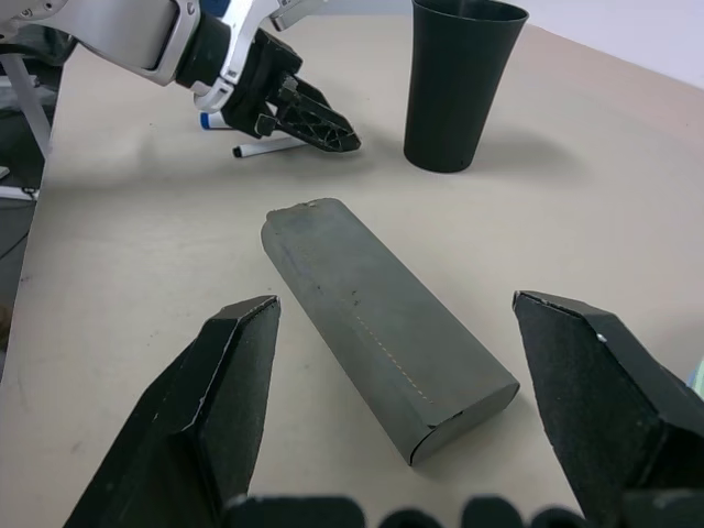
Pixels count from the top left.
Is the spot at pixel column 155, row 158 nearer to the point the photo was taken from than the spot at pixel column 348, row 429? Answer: no
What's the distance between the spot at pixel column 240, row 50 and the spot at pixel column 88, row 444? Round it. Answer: 24 centimeters
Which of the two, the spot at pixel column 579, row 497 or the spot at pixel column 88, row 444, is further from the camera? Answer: the spot at pixel column 88, row 444
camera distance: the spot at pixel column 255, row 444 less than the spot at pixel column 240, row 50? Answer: yes
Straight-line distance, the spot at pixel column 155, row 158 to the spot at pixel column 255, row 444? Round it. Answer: 31 centimeters
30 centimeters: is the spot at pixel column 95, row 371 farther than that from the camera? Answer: no
